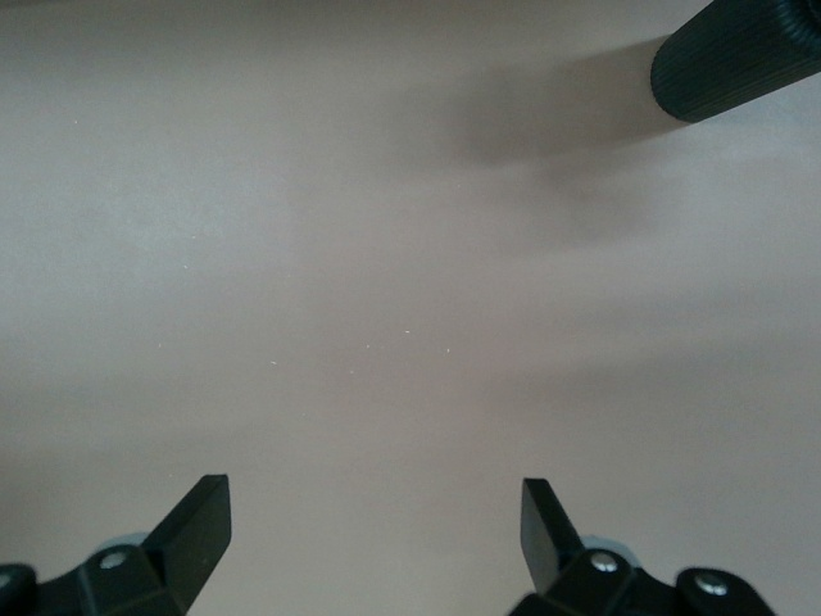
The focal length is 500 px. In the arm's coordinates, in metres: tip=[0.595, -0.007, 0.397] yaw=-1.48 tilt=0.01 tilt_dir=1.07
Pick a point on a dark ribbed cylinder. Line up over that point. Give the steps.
Dark ribbed cylinder: at (738, 58)
Where the gripper would land: (404, 324)
Error right in the image ≈ 0.269 m
Error up in the image ≈ 0.231 m
Image right, in the arm's axes = (cos(yaw), sin(yaw)) = (cos(-1.48), sin(-1.48)) = (0.091, -0.996)
Image up, in the arm's axes = (-sin(yaw), cos(yaw)) = (0.996, 0.091)
Move = error right × image right + error up × image up = 0.269 × (0.091, -0.996) + 0.231 × (0.996, 0.091) = (0.255, -0.247) m
Target = tip + move = (0.595, -0.007) + (0.255, -0.247) = (0.850, -0.254) m
Distance to move = √(0.255² + (-0.247)²) = 0.355 m
Lined up to begin with (within 0.02 m)? 0.355 ≥ 0.02, so no
